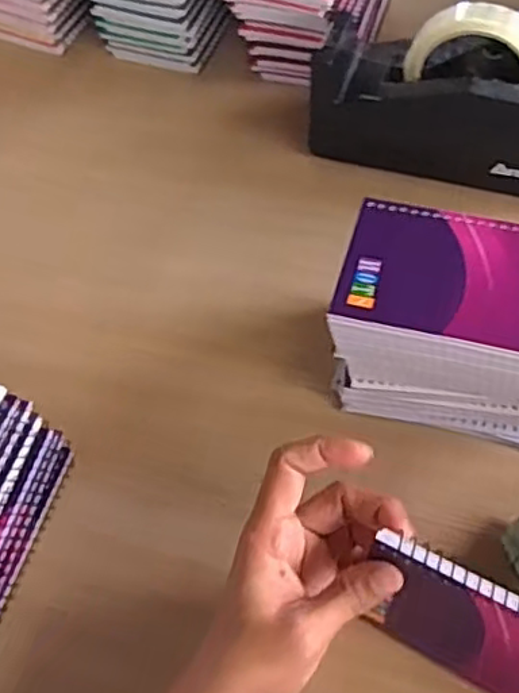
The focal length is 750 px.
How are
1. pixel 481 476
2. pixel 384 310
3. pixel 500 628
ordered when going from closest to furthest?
1. pixel 500 628
2. pixel 384 310
3. pixel 481 476

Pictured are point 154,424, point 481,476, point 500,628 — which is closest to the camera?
point 500,628

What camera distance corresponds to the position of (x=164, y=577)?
1.475ft

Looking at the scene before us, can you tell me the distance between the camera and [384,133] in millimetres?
536

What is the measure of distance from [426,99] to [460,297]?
0.599ft

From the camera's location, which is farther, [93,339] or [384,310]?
[93,339]

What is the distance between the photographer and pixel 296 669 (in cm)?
33.9

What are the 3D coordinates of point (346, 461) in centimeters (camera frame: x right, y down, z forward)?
(4.3, 5.4, 36.0)

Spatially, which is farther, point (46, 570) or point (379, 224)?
point (46, 570)

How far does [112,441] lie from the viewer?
487 mm

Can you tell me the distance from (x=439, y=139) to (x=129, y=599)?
0.36 metres

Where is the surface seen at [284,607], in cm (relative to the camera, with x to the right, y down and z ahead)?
(1.3, 11.5, 34.8)

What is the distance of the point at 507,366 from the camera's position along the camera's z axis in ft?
1.23

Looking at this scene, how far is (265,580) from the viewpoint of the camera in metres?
0.35

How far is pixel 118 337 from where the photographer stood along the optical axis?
515 mm

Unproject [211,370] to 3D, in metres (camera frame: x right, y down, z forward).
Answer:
(-0.029, 0.015, 0.506)

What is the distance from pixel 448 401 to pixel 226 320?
166 mm

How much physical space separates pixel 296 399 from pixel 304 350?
1.44 inches

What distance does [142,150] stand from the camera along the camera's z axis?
0.60 metres

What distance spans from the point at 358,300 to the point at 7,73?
0.45m

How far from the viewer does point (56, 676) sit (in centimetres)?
42.9

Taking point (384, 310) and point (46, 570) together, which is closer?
point (384, 310)
